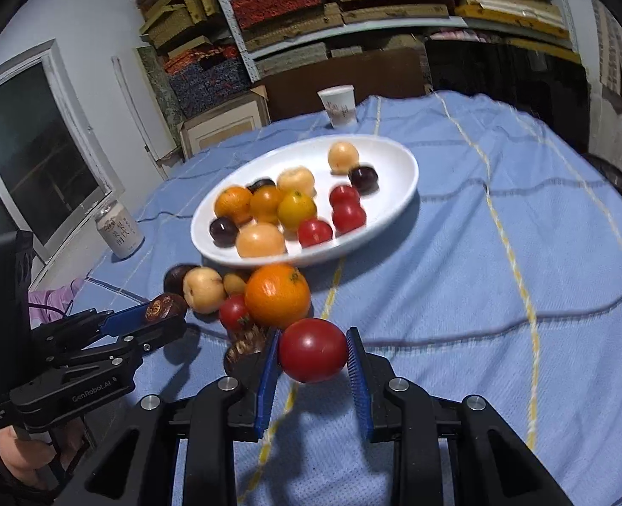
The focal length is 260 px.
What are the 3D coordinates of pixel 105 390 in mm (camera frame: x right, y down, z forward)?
(-105, 67, 87)

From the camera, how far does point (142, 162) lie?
49.91 inches

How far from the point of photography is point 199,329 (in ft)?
0.681

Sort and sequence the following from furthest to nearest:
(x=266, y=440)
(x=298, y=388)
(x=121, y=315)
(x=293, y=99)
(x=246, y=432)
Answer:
(x=293, y=99) > (x=121, y=315) > (x=298, y=388) > (x=266, y=440) > (x=246, y=432)

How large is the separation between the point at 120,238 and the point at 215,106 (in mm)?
1366

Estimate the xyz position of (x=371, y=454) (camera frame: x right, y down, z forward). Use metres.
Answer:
(0.031, 0.103, 0.103)

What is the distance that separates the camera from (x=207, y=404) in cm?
6.2

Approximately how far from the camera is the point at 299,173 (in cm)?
27.6

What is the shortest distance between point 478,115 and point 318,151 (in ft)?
1.150

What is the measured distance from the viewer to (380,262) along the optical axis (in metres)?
0.205

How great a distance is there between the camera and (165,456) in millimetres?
46

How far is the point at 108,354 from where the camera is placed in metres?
0.109

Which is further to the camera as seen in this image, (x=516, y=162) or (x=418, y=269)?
(x=516, y=162)

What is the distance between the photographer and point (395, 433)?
0.057 metres

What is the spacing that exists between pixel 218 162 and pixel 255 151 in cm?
10.8

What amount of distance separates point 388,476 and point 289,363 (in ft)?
0.265

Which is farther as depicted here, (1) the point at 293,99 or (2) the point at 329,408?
(1) the point at 293,99

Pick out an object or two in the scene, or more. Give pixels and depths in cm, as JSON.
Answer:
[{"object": "red tomato", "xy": [312, 350], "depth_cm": 10.4}]
